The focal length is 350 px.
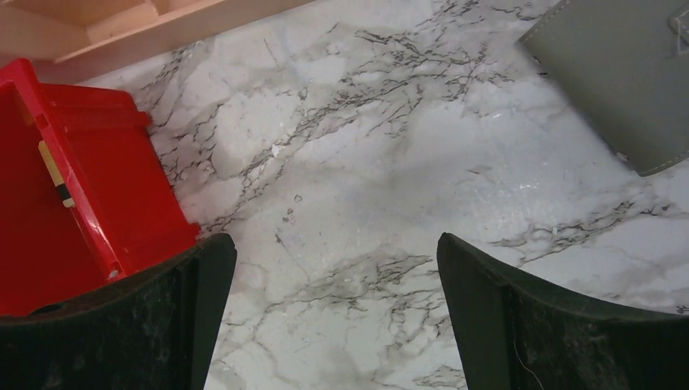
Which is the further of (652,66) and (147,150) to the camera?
(147,150)

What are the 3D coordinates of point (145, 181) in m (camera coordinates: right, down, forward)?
(-0.141, -0.011, 0.245)

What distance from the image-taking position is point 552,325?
6.6cm

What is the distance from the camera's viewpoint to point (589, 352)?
0.181 feet

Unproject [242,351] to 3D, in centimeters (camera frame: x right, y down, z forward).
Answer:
(-8.7, 12.9, 29.2)

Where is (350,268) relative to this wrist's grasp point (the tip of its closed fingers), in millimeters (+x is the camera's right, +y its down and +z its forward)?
(8, 33, 106)

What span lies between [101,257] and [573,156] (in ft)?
0.92

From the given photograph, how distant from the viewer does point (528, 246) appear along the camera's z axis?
225mm

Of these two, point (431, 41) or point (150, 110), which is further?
point (150, 110)

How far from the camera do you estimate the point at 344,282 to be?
25.9 cm

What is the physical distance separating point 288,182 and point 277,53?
87 millimetres

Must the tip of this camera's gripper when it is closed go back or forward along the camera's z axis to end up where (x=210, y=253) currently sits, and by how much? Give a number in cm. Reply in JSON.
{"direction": "back", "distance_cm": 2.5}

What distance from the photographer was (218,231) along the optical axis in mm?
272

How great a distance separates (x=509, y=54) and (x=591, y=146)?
73mm

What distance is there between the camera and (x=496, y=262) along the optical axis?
0.351 feet

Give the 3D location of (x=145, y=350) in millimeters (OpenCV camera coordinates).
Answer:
(-49, 37, 85)

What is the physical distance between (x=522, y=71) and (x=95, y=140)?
0.851 feet

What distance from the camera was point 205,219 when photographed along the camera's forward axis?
0.27m

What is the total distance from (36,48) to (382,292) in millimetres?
268

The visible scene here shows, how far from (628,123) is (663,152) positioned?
0.02 meters

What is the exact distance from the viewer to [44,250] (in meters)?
0.26

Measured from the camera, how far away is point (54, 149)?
190 mm

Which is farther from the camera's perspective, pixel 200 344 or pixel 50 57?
pixel 50 57

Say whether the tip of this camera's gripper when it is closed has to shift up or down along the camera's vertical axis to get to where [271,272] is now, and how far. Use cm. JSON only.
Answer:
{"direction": "down", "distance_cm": 3.9}

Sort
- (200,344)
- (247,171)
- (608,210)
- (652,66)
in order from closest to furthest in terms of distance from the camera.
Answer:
(200,344)
(652,66)
(608,210)
(247,171)

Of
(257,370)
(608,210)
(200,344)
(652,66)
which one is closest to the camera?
(200,344)

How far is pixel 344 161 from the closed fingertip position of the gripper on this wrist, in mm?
100
